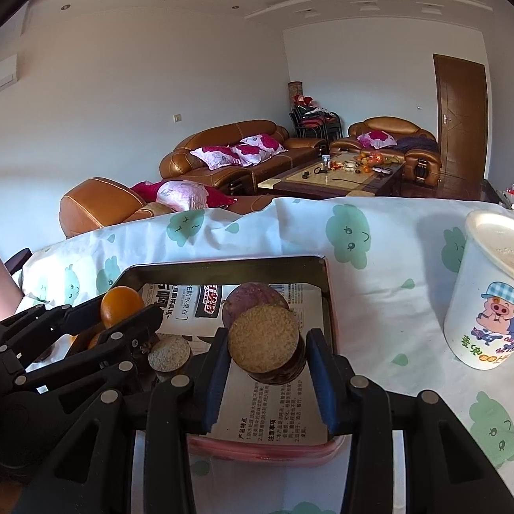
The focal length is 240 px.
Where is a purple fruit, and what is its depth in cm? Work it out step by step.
Position in the image: (250, 295)
Edges: (222, 310), (277, 292)
Size in pixels = √((277 − 222)² + (310 − 292)²) = 58 px
Real size ≈ 4.0 cm
Depth = focal length × real size / size in pixels = 240 × 4.0 / 58 = 16.6 cm
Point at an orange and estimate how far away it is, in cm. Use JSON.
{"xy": [122, 300], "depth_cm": 13.9}
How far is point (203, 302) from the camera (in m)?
0.23
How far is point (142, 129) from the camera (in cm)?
199.5
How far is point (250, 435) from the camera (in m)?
0.13
